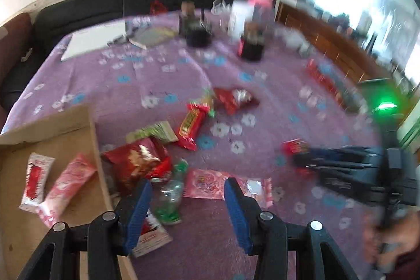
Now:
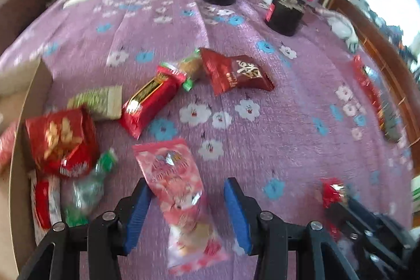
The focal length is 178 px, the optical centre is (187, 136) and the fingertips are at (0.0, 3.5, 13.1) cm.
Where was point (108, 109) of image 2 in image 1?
[167, 136]
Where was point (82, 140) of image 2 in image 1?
[158, 158]
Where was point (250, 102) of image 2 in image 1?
[249, 115]
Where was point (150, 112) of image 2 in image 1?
[196, 133]
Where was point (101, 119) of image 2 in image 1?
[163, 143]
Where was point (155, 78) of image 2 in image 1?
[191, 111]
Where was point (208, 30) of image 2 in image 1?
[206, 72]
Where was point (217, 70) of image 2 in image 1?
[226, 100]
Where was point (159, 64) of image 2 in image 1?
[187, 102]
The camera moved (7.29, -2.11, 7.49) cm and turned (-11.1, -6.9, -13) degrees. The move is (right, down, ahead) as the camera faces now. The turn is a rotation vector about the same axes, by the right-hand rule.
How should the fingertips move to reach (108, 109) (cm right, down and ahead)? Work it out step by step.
Match in image 1: (167, 136)
Lens distortion: small
Corrected for the turn = (167, 136) rotated by (11.1, 6.9, 13) degrees = (193, 99)
Parallax in x = 193 - 108 = 85 px
Pixels from centre = 193 - 187 = 6 px
Depth = (focal length · move right - pixels from centre · move ahead) / parallax = (178 · 7.29 - 6 · 7.49) / 85 = (1297.62 - 44.94) / 85 = 1252.68 / 85 = 14.7 cm
Right of the camera ≈ -7.0 cm
Down from the camera ≈ -2.4 cm
Offset = (right, down, depth) - fingertips = (-7.0, -2.4, 14.7) - (0.0, 3.5, 13.1) = (-7.0, -5.9, 1.6) cm
Would closing now pinch that exact spot? no
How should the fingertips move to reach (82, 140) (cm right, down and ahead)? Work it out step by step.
Match in image 1: (158, 158)
Lens distortion: too large to triangulate
Depth by eye ≈ 11.4 cm
Right of the camera ≈ -7.7 cm
Down from the camera ≈ 0.3 cm
Offset = (right, down, depth) - fingertips = (-7.7, 0.3, 11.4) - (0.0, 3.5, 13.1) = (-7.7, -3.2, -1.7) cm
Would closing now pinch that exact spot? no
